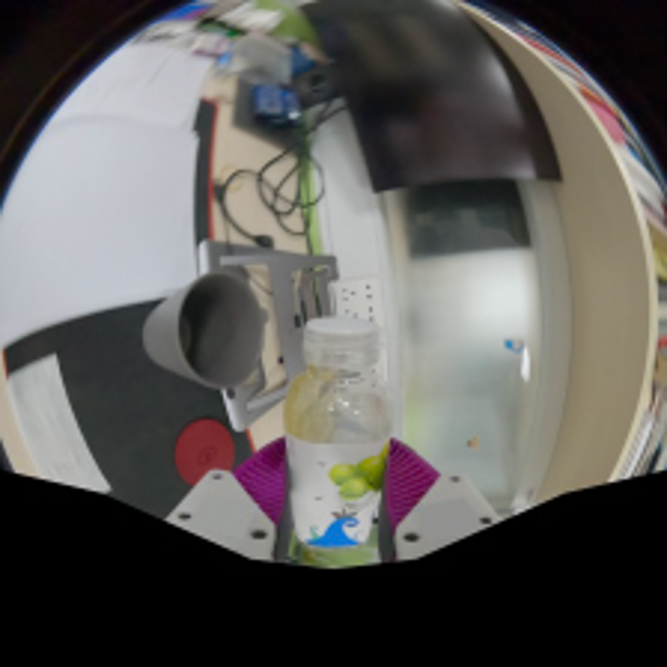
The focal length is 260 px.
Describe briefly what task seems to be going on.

Gripping a bottle at a desk.

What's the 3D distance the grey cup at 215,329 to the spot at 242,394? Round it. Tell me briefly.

Just about 11 cm.

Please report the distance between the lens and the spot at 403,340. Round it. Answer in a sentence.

The spot at 403,340 sits about 46 cm away.

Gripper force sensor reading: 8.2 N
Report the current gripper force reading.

The gripper force reading is 8.2 N.

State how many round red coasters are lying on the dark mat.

There is one round red coaster on the dark mat.

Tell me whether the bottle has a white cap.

Yes, the bottle has a white cap.

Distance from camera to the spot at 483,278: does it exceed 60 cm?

No

